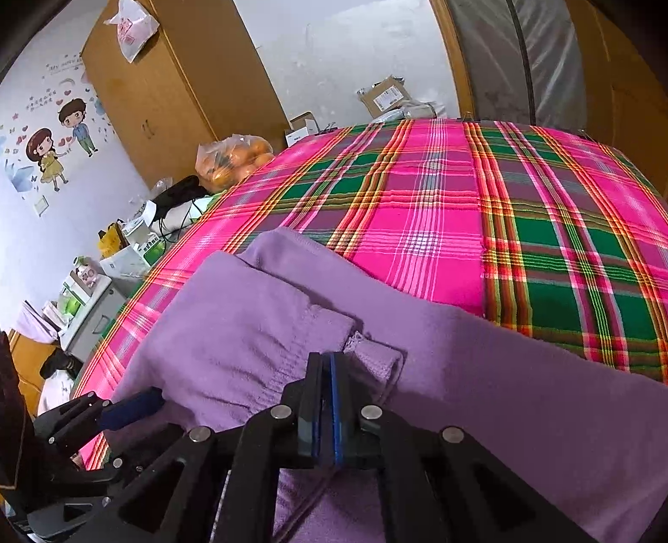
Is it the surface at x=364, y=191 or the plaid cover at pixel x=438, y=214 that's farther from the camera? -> Between the surface at x=364, y=191 and the plaid cover at pixel x=438, y=214, the more distant from the lens is the surface at x=364, y=191.
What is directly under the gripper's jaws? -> A purple cloth garment
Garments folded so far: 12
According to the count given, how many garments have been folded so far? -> So far, 12 garments have been folded.
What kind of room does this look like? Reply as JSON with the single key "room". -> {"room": "bedroom"}
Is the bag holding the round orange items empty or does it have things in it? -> The bag has several round orange items in it.
